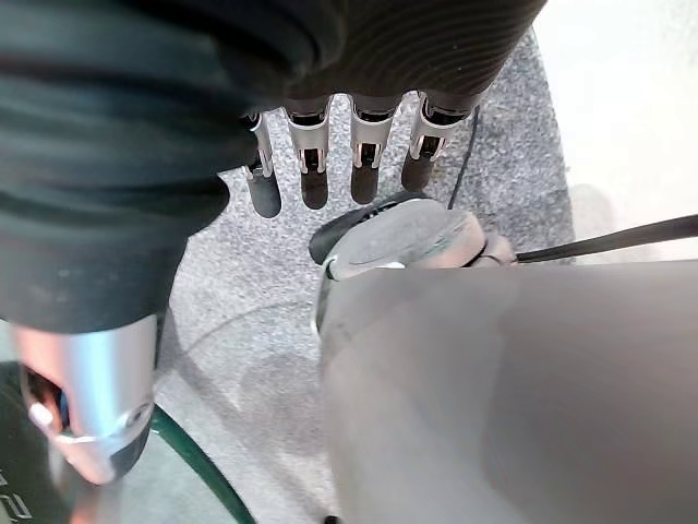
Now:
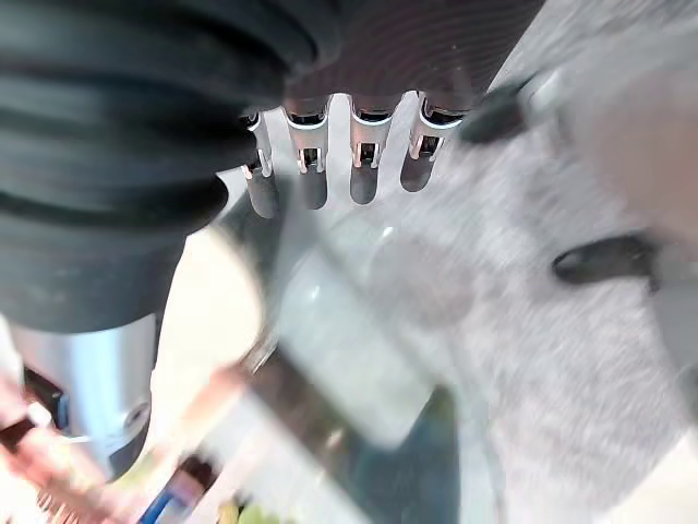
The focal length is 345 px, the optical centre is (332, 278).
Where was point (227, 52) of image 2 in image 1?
on the gripper
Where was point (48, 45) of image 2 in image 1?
on the gripper
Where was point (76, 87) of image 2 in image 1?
on the gripper
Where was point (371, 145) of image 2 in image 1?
on the gripper
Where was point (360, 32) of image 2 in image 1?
on the gripper
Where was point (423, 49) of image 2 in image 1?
on the gripper
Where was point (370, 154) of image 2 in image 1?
on the gripper
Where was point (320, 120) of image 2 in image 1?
on the gripper
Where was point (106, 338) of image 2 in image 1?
on the gripper
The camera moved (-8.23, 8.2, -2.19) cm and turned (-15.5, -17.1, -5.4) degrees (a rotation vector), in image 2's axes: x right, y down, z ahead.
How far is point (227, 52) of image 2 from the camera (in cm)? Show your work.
In image 1: it moves with the camera, so can't triangulate
Estimated depth ≈ 4.4 cm
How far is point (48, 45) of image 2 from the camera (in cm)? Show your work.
In image 1: it moves with the camera, so can't triangulate
Estimated depth ≈ 3.3 cm
